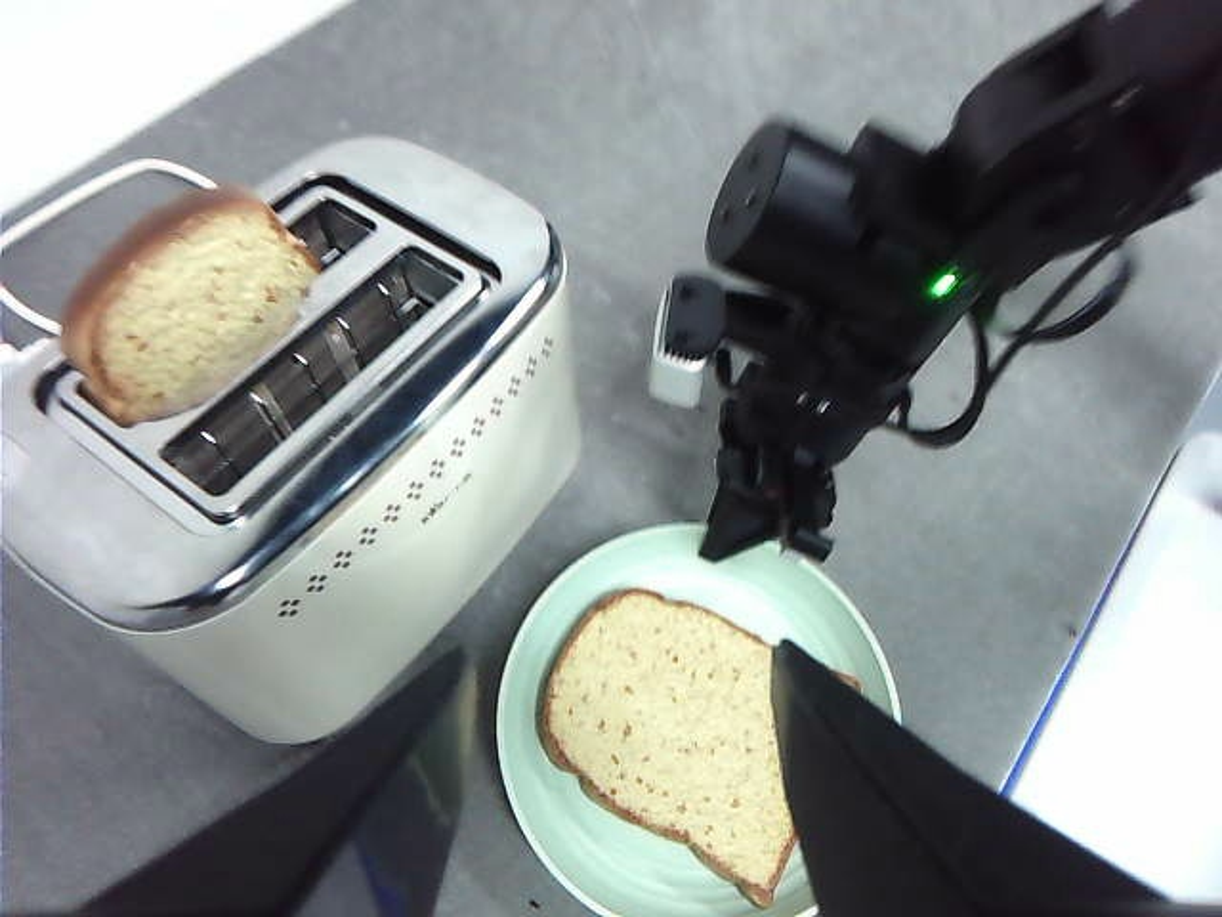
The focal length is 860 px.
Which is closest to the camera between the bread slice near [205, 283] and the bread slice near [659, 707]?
bread slice near [205, 283]
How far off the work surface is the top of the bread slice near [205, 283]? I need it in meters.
0.230
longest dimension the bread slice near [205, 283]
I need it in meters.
0.102
